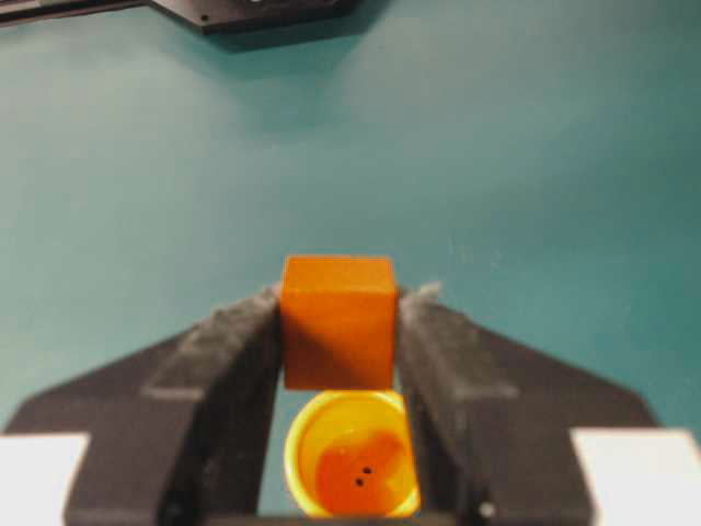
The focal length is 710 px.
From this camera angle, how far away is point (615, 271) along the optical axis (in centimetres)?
36.3

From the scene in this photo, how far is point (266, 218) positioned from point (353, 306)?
24.2cm

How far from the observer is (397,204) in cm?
38.4

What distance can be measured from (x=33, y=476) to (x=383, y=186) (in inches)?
12.99

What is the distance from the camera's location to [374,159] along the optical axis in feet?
1.301

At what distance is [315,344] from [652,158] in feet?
1.011

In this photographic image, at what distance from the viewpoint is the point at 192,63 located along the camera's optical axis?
1.400 feet

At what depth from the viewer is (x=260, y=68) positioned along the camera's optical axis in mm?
424

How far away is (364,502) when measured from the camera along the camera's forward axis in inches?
11.62

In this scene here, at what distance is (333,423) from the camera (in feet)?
1.010

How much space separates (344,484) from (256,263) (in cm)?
12.7

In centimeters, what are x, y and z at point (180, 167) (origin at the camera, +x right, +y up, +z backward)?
(-9.2, 5.9, -39.7)

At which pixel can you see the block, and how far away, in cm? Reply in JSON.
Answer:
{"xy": [337, 320], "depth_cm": 14.8}

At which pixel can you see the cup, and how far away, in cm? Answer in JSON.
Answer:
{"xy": [353, 456], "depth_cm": 30.6}

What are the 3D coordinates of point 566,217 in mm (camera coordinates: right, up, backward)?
(117, 30, -378)

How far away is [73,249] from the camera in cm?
37.7
